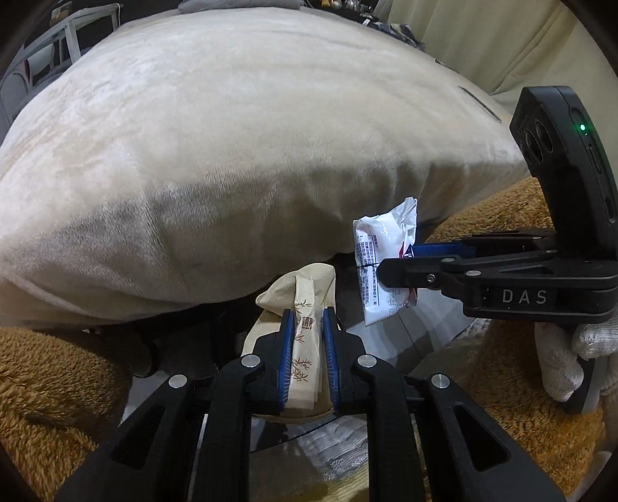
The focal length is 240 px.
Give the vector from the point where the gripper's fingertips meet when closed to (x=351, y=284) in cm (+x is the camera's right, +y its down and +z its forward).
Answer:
(10.6, 3.4, 47.9)

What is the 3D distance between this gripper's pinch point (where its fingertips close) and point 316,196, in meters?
0.090

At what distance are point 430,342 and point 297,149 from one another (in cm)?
64.2

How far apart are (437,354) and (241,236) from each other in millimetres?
488

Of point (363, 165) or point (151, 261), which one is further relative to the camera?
point (363, 165)

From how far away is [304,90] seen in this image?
0.569ft

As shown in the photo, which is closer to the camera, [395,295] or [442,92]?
[395,295]

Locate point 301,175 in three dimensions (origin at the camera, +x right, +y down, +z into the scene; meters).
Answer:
(-0.006, -0.055, 0.153)

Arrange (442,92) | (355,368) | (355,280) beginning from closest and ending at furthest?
(355,368) < (442,92) < (355,280)

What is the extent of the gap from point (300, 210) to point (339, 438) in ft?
1.102

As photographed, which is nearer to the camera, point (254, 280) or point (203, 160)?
point (203, 160)

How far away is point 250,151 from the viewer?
13.4 cm

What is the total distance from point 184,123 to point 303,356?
0.156 m

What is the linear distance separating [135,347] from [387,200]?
443 millimetres

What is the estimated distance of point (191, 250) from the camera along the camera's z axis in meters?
0.148

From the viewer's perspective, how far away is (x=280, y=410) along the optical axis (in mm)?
62

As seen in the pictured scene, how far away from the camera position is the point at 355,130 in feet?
0.561

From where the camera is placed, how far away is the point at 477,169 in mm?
272

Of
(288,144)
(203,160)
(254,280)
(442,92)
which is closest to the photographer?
(203,160)

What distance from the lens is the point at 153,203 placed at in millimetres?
112

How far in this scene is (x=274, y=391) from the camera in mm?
65

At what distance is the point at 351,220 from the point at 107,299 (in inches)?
8.78

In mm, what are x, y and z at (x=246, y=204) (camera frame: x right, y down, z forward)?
(-41, -34, 146)

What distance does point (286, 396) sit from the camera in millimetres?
72

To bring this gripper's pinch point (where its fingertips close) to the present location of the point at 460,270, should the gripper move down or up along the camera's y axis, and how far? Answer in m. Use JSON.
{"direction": "up", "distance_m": 0.029}

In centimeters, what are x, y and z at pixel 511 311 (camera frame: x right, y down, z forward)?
(7.2, 1.9, 6.1)

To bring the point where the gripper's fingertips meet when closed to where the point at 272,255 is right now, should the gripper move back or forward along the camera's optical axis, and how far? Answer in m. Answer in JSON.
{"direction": "forward", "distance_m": 0.074}
